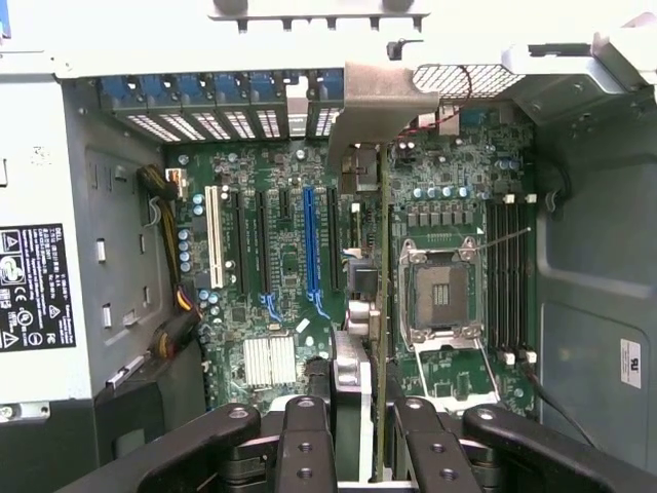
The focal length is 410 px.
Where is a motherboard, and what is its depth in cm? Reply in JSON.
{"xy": [281, 247], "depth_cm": 35.4}
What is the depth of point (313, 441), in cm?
8.6
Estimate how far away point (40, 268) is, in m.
0.203
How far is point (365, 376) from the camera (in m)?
0.125
